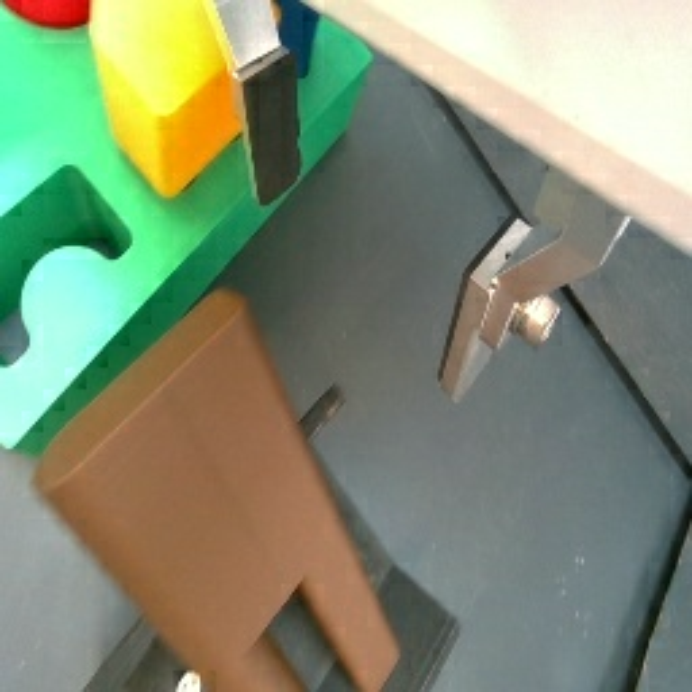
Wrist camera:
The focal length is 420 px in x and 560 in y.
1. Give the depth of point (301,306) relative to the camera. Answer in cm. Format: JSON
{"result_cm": 25.1}
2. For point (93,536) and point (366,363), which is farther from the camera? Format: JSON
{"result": "point (366,363)"}
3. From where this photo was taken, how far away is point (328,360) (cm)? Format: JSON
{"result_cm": 24.8}
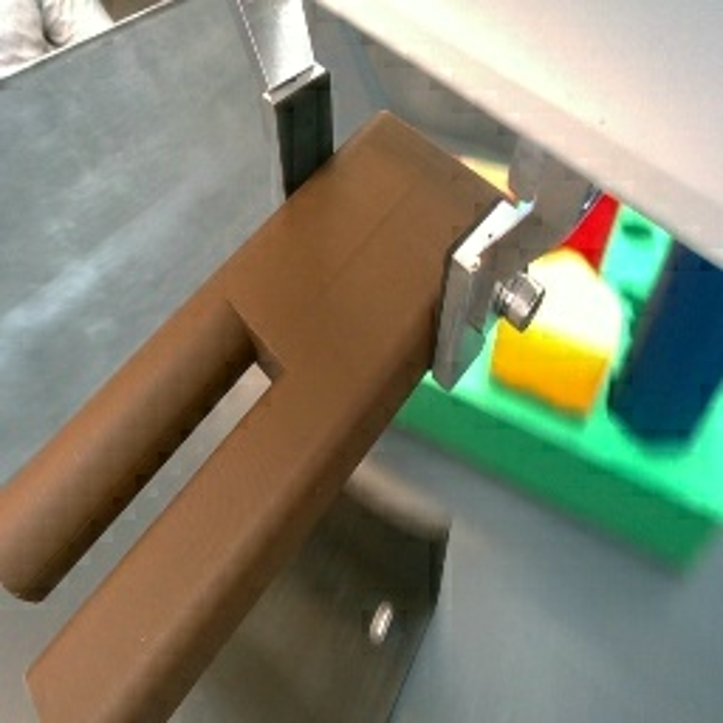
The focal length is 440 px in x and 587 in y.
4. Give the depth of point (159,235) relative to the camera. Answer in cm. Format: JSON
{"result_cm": 41.1}
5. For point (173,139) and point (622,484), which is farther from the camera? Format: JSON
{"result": "point (173,139)"}
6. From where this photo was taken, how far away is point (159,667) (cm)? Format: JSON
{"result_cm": 9.2}
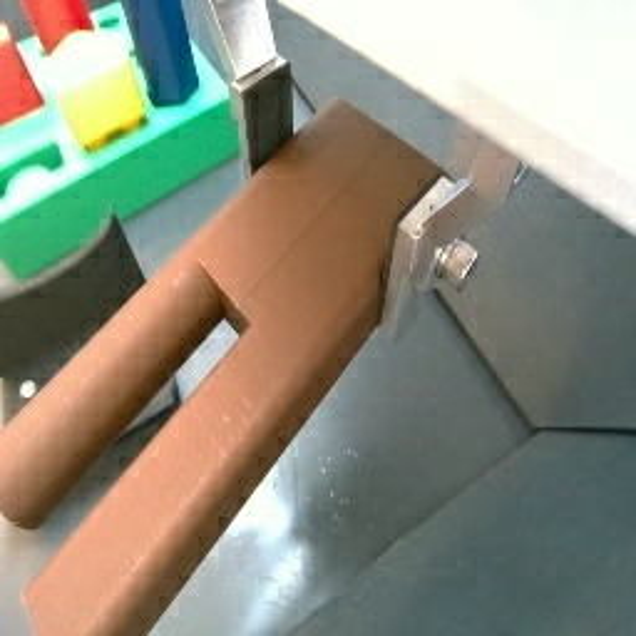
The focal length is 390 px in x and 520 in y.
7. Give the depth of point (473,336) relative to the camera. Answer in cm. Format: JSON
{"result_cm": 28.5}
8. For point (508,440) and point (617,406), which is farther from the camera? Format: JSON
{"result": "point (508,440)"}
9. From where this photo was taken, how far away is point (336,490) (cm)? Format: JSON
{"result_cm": 25.2}
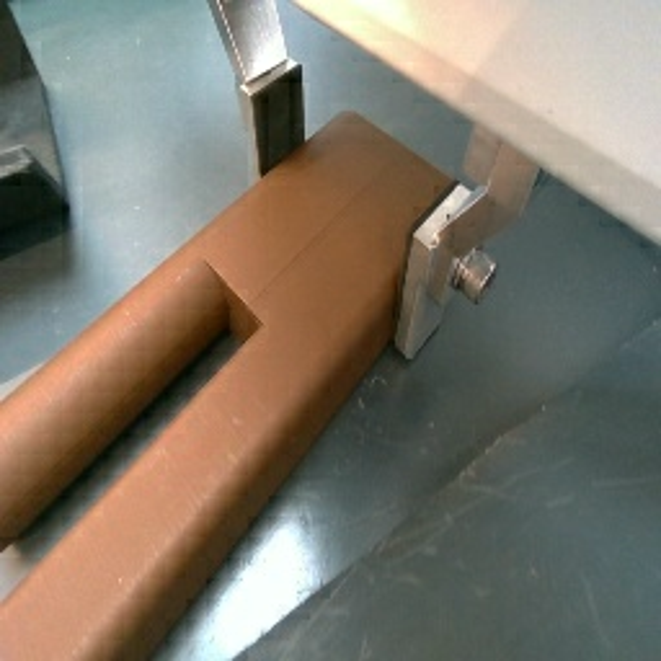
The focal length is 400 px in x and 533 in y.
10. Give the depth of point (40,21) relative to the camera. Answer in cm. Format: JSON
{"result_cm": 23.2}
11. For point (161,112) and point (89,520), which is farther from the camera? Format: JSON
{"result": "point (161,112)"}
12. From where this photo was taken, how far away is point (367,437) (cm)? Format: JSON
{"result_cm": 12.4}
